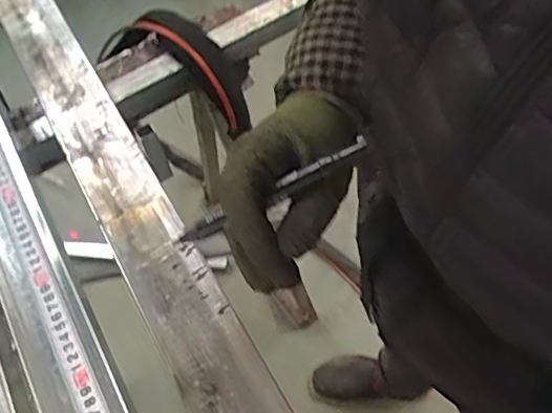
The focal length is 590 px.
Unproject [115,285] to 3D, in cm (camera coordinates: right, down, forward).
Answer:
(-31.5, 15.6, 115.8)

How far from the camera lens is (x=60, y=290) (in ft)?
1.635

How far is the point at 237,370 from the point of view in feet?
1.708

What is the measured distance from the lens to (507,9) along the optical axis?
24.0cm

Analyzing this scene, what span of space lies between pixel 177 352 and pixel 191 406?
0.051 metres

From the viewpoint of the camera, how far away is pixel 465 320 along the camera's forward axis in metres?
0.464

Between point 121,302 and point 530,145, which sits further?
point 121,302

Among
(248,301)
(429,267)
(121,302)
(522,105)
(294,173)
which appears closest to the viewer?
(522,105)

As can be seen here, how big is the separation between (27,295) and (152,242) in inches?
5.33

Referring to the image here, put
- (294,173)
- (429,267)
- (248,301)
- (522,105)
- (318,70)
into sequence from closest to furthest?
1. (522,105)
2. (294,173)
3. (318,70)
4. (429,267)
5. (248,301)

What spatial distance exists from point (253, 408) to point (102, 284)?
2.321 ft

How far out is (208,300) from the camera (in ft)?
1.806

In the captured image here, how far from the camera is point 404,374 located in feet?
3.945

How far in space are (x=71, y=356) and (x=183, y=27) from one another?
543 mm

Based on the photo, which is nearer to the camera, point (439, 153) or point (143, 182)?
point (439, 153)

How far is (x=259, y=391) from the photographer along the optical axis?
51.0cm

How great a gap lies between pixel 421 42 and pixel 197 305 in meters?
0.342

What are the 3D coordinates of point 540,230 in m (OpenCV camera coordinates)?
(0.116, 0.010, 0.258)

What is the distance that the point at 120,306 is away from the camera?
3.833ft

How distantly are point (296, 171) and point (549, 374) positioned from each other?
249 mm

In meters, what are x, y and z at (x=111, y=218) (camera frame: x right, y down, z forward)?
(-0.172, 0.013, 0.615)

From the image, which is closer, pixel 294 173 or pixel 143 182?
pixel 294 173

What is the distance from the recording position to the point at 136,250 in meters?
0.588
